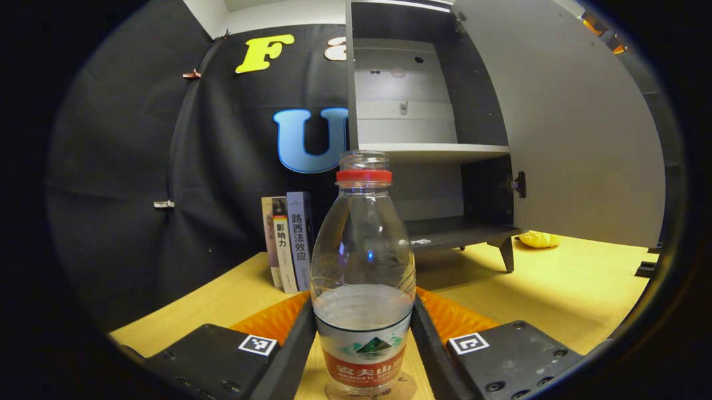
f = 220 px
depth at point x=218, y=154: 750 mm.
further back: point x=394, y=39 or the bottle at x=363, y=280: Point x=394, y=39.
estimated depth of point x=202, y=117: 718 mm.
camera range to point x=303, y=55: 787 mm.
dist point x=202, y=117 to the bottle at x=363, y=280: 1046 mm.
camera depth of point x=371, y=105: 620 mm.
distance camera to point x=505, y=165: 402 mm.
